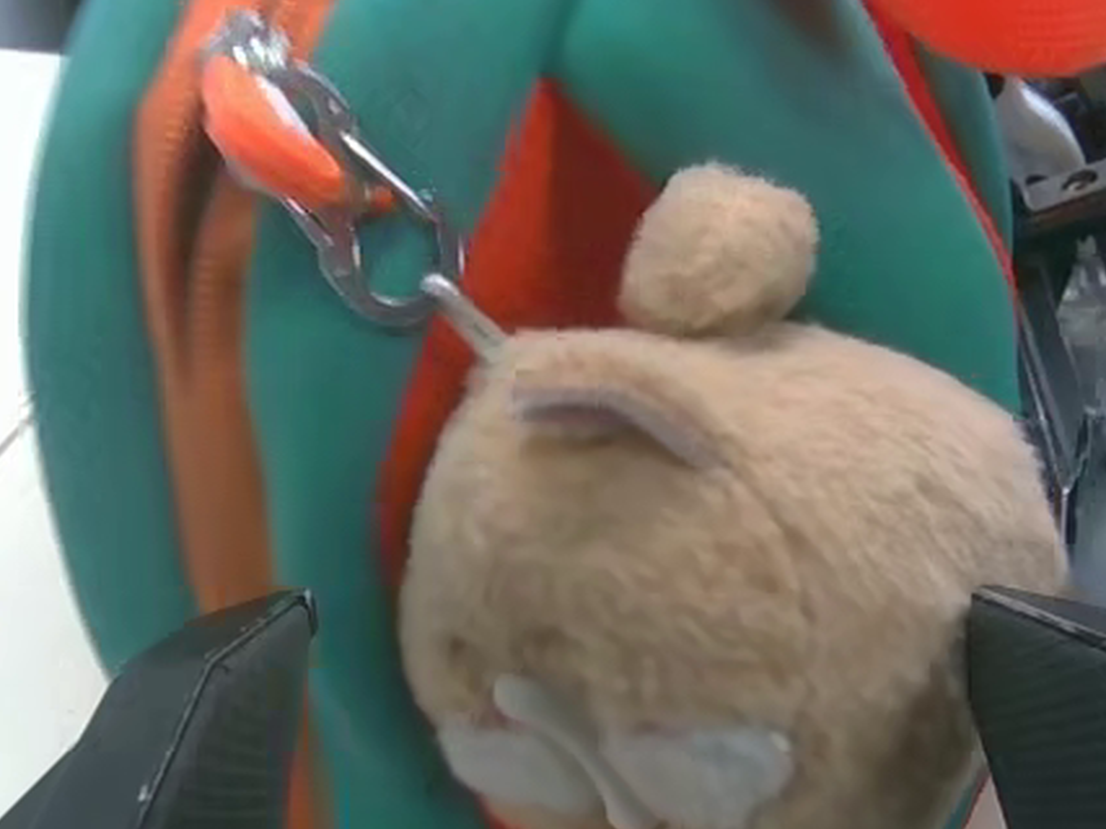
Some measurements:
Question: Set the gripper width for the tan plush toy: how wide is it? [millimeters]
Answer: 69 millimeters.

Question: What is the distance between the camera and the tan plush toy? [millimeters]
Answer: 94 millimeters.

